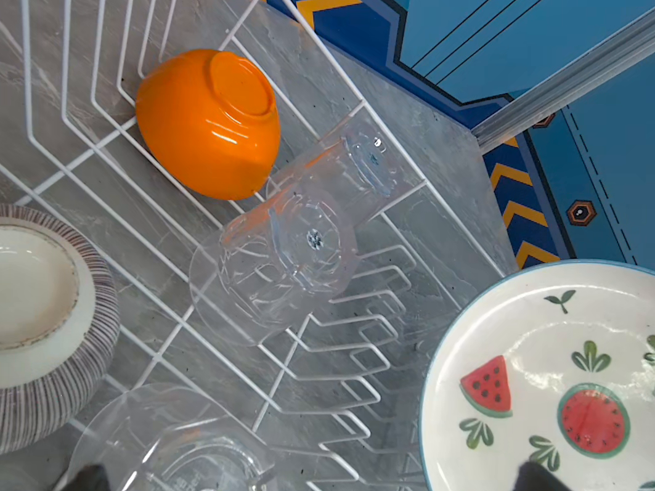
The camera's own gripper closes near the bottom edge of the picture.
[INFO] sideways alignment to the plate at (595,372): 0.18 m right
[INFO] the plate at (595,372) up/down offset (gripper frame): 0.10 m down
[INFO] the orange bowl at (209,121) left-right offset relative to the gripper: 0.07 m left
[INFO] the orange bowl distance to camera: 0.28 m
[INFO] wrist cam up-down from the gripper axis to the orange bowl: 0.03 m up
